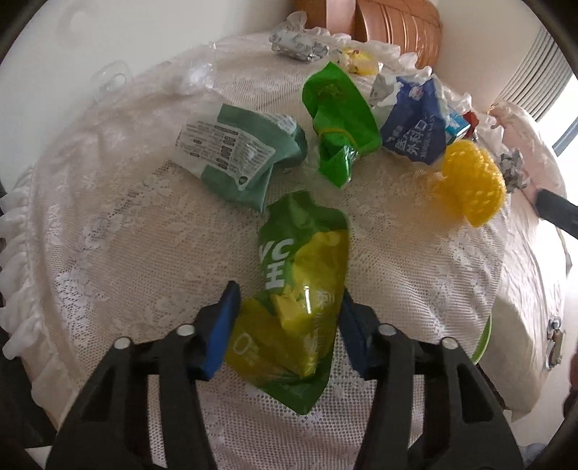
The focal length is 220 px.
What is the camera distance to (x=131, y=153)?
0.535ft

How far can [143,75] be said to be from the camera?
24.4 centimetres

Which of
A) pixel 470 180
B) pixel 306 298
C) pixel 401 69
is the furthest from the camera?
pixel 401 69

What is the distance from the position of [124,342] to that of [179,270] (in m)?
0.070

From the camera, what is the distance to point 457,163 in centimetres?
12.4

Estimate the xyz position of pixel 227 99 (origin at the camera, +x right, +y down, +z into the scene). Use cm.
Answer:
(-6.1, -14.3, 19.6)

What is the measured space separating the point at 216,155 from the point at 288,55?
0.798ft

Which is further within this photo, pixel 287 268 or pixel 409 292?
pixel 409 292

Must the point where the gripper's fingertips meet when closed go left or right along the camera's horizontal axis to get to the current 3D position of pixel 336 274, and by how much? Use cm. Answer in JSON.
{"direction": "right", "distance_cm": 2.4}

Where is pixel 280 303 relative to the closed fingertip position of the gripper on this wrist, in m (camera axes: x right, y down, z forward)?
(-0.002, -0.006, -0.039)

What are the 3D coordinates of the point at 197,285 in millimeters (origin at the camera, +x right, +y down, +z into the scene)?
(-53, 30, 126)

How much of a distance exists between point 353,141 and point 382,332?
11.6 cm

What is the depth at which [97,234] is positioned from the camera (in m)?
0.129

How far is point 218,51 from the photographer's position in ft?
0.884

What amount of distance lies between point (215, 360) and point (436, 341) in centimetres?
14.4

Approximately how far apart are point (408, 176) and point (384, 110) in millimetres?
62

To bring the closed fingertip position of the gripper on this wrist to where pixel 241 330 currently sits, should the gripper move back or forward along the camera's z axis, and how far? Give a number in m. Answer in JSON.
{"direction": "back", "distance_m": 0.032}

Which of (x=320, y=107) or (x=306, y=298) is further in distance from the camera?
(x=320, y=107)

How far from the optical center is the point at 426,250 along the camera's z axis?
14.5 cm

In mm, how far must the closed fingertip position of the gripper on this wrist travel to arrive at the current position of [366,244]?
63

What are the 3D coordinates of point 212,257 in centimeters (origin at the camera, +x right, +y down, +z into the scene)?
(-4.6, 1.3, 13.3)

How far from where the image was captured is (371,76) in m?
0.242

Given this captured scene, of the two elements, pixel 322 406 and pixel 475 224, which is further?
pixel 475 224

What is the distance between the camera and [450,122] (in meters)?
0.149

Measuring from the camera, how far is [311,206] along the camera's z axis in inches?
4.64

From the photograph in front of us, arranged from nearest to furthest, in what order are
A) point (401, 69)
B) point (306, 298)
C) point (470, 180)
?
point (306, 298) < point (470, 180) < point (401, 69)

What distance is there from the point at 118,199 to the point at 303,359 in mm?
176
